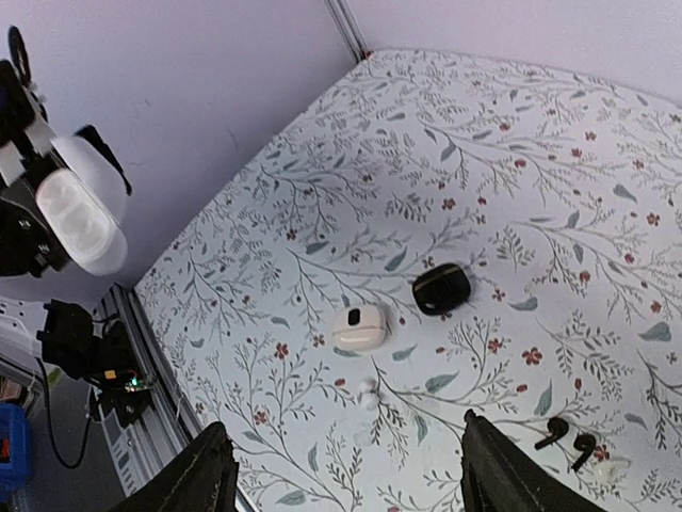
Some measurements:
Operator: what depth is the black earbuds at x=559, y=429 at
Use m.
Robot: About 0.221 m.
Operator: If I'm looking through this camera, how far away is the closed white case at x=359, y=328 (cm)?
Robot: About 33.4 cm.
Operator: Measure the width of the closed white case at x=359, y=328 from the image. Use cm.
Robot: About 5.2 cm.
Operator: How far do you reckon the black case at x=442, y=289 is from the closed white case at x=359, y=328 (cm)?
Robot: About 8.4 cm.
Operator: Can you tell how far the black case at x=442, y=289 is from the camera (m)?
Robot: About 0.322 m.
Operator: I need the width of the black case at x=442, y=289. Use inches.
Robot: About 2.1 in.
